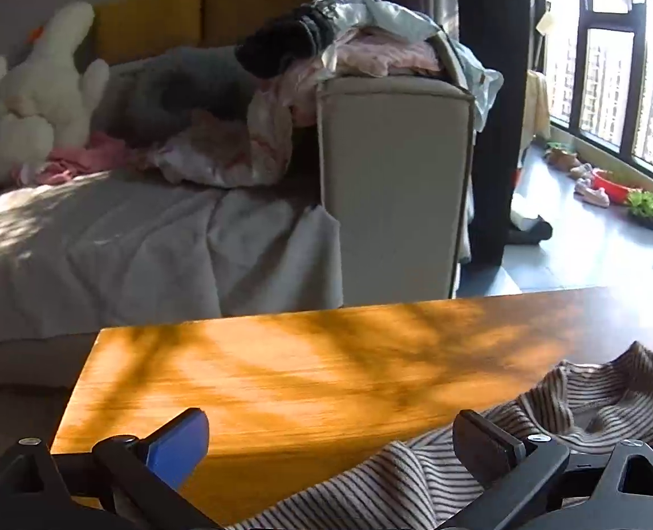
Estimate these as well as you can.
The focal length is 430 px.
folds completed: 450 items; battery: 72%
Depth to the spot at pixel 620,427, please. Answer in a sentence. The spot at pixel 620,427 is at a depth of 0.17m.
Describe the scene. A sunlit wooden table stands in front of a grey sofa, with a striped garment lying on it and dark gripper parts along the bottom edge. The sofa holds a white plush toy and a pile of clothes or fabric. At the upper right, a bright area by large windows has shoes and some greenery on the floor.
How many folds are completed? 450 items have been folded.
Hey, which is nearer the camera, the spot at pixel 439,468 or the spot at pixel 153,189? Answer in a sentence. When the spot at pixel 439,468 and the spot at pixel 153,189 are compared by distance to the camera, the closer is the spot at pixel 439,468.
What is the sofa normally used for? Sitting and relaxing
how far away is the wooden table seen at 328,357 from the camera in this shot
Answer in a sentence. Relative to the camera, the wooden table seen at 328,357 sits at a depth of 0.28m.
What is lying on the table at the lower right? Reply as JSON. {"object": "striped garment"}
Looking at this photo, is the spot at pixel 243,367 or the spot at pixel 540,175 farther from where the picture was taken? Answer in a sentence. Comparing how far the spot at pixel 243,367 and the spot at pixel 540,175 are from the camera, the farther is the spot at pixel 540,175.
